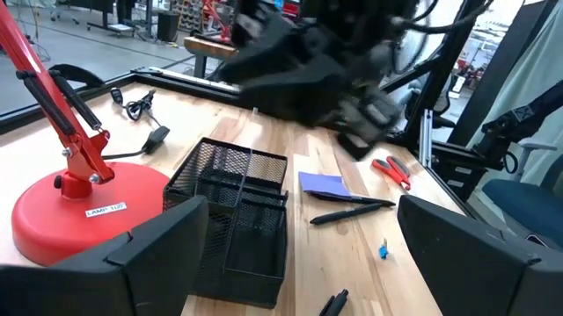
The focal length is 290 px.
The approach depth from the fingertips to the organizer at pixel (234, 211) is about 10 centimetres.
The gripper is lined up with the organizer at pixel (234, 211) once it moves 5 centimetres left and 6 centimetres down.
